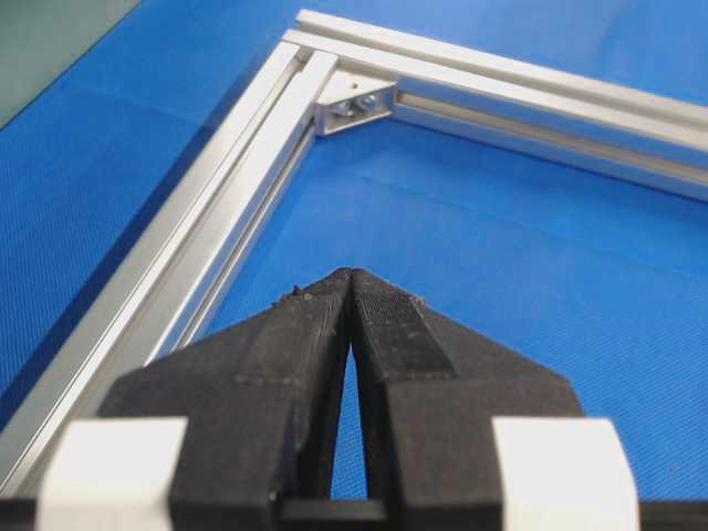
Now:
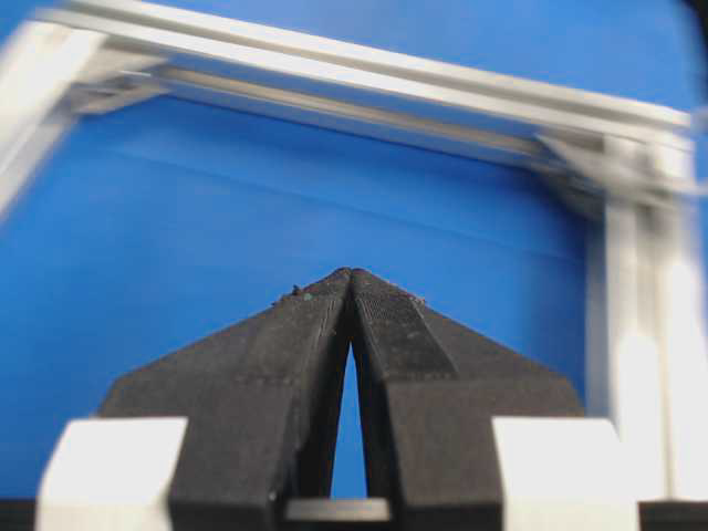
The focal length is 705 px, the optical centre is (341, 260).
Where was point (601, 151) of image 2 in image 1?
out of view
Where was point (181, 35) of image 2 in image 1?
[412, 61]
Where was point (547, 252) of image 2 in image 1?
out of view
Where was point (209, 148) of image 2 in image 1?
[433, 171]
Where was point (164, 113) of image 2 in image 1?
[387, 134]
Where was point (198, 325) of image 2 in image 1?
hidden
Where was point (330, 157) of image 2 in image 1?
[549, 188]
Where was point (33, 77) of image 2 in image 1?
[281, 96]
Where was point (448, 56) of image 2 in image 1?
[657, 91]
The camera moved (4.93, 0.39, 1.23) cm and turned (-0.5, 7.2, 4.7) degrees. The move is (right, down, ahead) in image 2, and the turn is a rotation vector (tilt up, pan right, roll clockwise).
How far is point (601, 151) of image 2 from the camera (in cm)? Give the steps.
Same point in image 1: out of view, so can't triangulate
Depth by eye ≈ 31.1 cm
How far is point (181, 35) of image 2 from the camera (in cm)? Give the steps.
Same point in image 1: (412, 61)
Lens distortion: small
Corrected for the turn = (412, 61) rotated by (0.5, -7.2, -4.7) degrees = (307, 53)
Parallax in x = 307 − 181 = 126 px
Pixels from centre = 307 − 341 = -34 px
Depth = (focal length × move right − pixels from centre × move ahead) ÷ parallax = (705 × 4.93 − (-34) × 1.23) ÷ 126 = (3475.65 − (-41.82)) ÷ 126 = 3517.47 ÷ 126 = 27.9 cm
